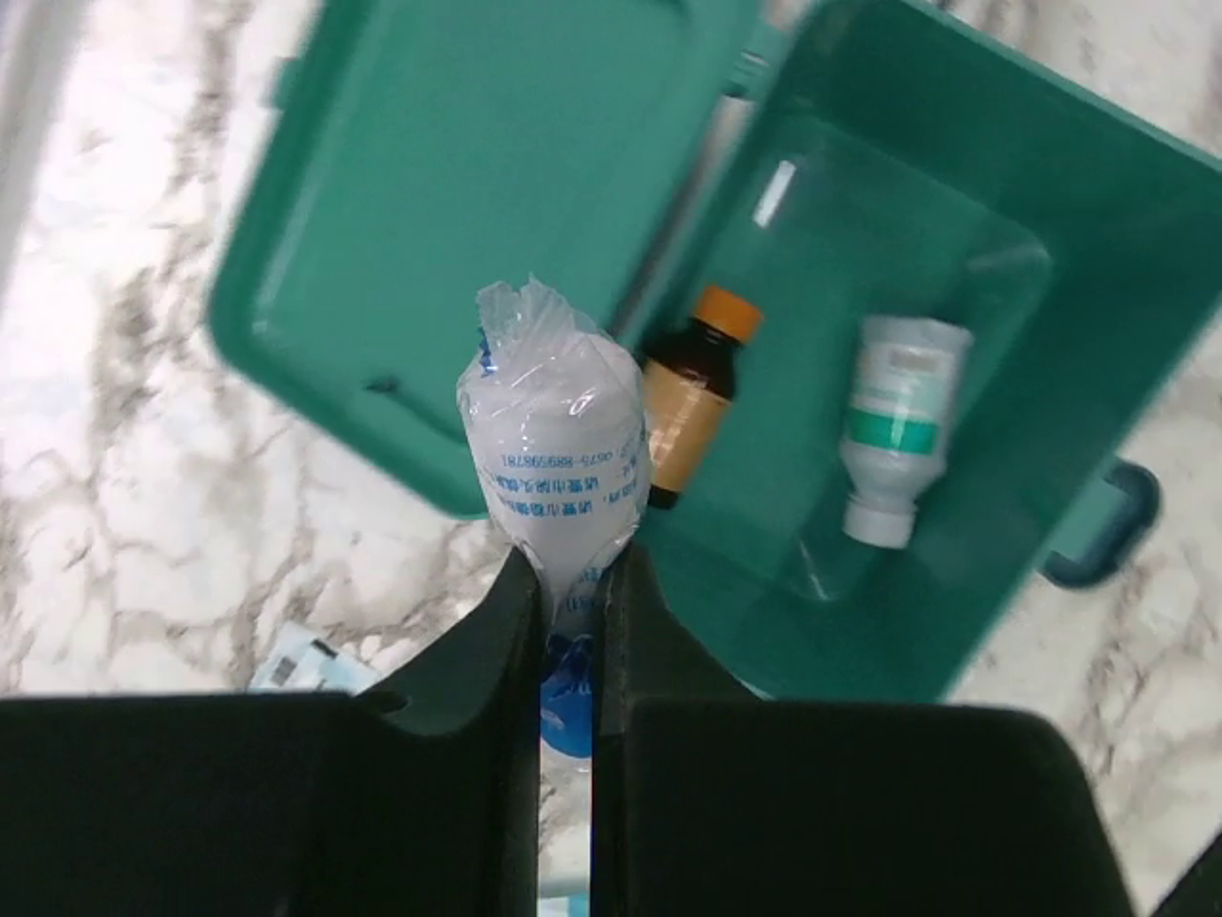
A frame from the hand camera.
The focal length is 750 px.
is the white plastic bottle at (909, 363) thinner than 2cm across no
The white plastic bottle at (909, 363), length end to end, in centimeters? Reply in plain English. The actual length of the white plastic bottle at (909, 363) is close to 10.0cm.
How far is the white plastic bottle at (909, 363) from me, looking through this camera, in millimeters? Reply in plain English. From the lens, the white plastic bottle at (909, 363) is about 315mm away.
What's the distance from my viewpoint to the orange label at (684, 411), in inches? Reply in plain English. Looking through the camera, the orange label at (684, 411) is about 12.9in away.
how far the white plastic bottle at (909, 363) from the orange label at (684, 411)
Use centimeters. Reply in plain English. Taking depth into account, the white plastic bottle at (909, 363) and the orange label at (684, 411) are 9.7cm apart.
